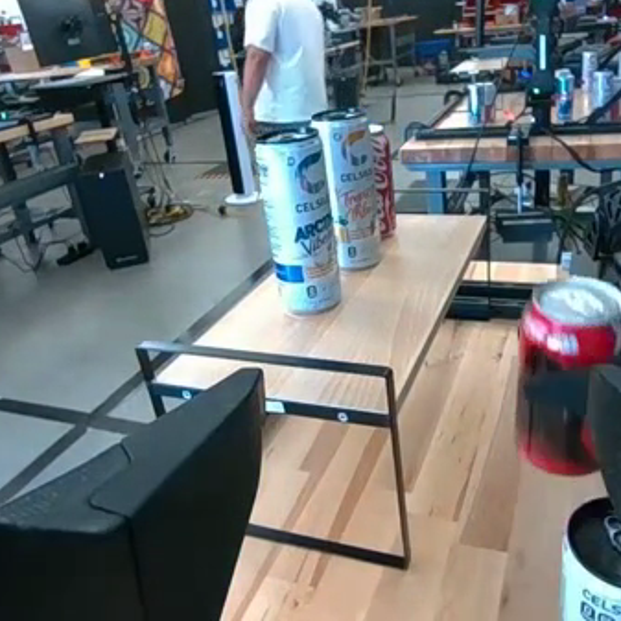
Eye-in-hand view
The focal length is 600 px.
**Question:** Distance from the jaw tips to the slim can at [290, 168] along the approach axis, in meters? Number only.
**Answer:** 0.389

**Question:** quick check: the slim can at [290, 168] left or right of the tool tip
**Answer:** left

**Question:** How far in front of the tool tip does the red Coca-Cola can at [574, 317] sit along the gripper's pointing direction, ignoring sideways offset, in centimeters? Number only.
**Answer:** 22.6

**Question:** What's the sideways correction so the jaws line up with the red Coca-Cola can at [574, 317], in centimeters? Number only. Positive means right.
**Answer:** +10.5

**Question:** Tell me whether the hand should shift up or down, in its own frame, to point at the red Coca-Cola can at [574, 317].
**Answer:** down

